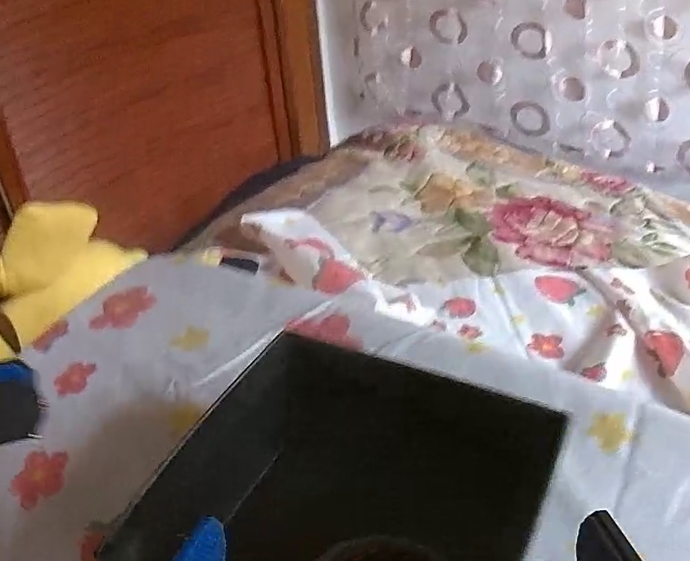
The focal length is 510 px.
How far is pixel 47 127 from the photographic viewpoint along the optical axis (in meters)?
0.734

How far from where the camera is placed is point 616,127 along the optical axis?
1.643 m

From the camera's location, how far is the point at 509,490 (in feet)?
0.605

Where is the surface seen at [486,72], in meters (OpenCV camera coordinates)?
(0.523, -0.842, 1.822)

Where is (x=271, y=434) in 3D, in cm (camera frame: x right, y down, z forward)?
(-3.4, 6.9, 22.0)

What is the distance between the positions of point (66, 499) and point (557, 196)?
1.076 m

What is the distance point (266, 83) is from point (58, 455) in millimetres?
1102

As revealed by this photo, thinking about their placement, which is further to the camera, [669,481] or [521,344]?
[521,344]

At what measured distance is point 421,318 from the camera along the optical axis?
0.707 m

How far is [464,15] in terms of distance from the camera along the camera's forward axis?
1739 mm

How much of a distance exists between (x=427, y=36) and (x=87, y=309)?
187.3 centimetres

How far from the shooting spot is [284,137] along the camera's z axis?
1289 millimetres

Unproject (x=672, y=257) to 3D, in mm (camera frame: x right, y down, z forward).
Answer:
(604, -71, 805)

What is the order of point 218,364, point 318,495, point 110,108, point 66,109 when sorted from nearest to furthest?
1. point 318,495
2. point 218,364
3. point 66,109
4. point 110,108

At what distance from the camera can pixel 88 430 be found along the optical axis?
26.6 cm

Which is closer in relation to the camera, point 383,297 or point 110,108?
point 383,297

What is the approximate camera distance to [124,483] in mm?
232

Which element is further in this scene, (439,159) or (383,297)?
(439,159)

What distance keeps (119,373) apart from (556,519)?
10.77 inches

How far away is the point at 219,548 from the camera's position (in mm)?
103

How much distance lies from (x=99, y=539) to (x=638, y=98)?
195.1 cm

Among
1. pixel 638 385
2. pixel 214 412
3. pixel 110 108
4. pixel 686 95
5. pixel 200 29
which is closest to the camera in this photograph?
pixel 214 412

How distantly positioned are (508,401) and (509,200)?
0.933m
